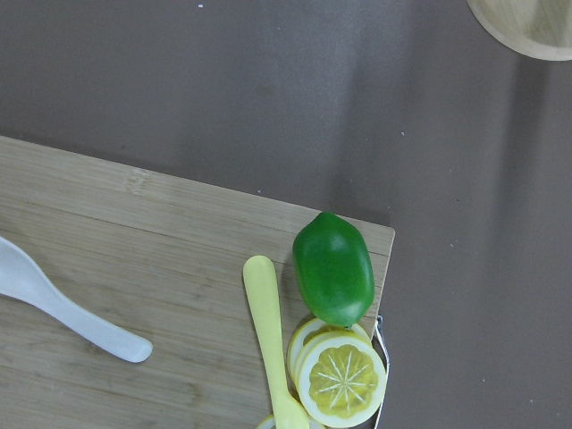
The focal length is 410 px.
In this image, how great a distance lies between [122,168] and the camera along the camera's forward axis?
0.292 metres

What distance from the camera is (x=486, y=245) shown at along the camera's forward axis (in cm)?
31.0

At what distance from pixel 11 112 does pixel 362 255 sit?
276 mm

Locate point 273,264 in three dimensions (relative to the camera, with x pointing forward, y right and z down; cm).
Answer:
(29.0, -0.9, 3.6)

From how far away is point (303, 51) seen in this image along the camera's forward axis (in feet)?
1.037

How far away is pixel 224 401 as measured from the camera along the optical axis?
0.283 metres

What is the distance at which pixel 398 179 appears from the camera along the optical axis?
311 millimetres

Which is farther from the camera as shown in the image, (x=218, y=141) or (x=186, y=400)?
(x=218, y=141)

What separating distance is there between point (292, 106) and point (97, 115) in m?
0.146

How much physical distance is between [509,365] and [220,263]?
0.740 ft

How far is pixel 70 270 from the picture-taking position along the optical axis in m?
0.286

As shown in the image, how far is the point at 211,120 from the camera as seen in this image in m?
0.311

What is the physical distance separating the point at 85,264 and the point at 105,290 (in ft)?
0.077

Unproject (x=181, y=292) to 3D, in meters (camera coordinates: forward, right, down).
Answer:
(0.287, -0.073, 0.055)

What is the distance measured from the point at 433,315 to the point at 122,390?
8.88 inches

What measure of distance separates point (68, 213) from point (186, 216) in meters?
0.082

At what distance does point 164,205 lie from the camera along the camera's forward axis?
0.955 feet

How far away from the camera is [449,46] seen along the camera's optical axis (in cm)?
31.9

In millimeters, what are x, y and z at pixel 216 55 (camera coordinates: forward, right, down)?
(314, -53, -120)

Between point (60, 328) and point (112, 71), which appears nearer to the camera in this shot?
point (60, 328)

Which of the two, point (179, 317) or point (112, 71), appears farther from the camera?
point (112, 71)
